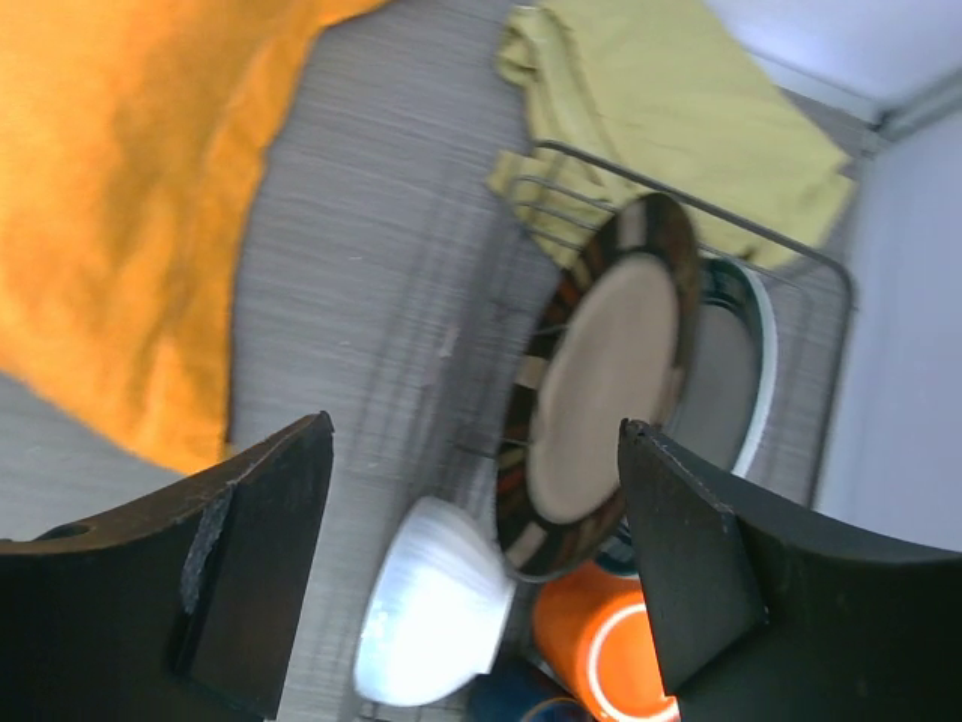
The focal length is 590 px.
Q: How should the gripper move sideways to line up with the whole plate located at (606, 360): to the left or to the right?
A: Right.
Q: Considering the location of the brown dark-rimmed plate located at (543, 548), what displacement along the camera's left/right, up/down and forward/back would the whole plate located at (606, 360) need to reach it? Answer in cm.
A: 3.9 centimetres to the left; 9.9 centimetres down; 2.5 centimetres back.
